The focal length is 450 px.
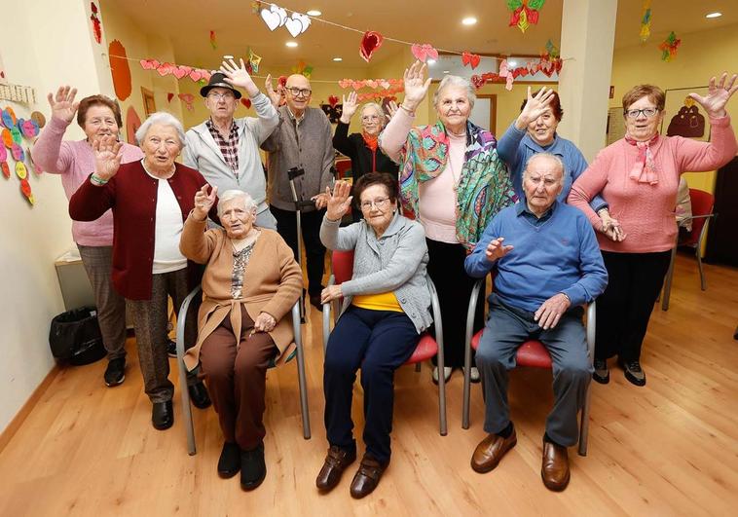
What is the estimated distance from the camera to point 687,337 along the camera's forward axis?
290 centimetres

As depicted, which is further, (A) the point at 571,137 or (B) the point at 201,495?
(A) the point at 571,137

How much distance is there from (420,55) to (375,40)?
17.1 inches

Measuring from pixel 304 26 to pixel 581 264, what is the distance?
2.77 meters

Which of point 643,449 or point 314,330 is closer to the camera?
point 643,449

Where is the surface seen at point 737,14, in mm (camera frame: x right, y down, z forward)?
(4155, -2755, 5078)

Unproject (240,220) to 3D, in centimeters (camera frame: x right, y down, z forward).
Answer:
(-55, -16, 195)

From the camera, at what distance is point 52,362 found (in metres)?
2.63

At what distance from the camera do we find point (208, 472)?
186 cm

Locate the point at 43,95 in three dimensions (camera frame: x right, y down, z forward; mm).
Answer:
(-2060, -1029, 2850)

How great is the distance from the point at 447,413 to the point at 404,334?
60 cm

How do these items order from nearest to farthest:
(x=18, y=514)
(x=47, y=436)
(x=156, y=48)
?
1. (x=18, y=514)
2. (x=47, y=436)
3. (x=156, y=48)

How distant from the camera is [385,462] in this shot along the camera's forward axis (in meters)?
1.79

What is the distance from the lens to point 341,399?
178 centimetres

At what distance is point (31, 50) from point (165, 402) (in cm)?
235

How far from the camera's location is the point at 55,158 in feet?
6.79

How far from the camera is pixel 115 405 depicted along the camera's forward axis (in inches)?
92.5

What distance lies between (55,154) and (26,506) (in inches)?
57.6

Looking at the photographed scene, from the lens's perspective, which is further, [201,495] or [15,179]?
[15,179]

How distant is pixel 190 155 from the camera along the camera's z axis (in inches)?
92.7

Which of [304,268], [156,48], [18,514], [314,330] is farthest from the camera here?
[156,48]

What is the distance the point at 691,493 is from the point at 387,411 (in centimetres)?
116

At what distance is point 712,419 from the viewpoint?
2.09 meters
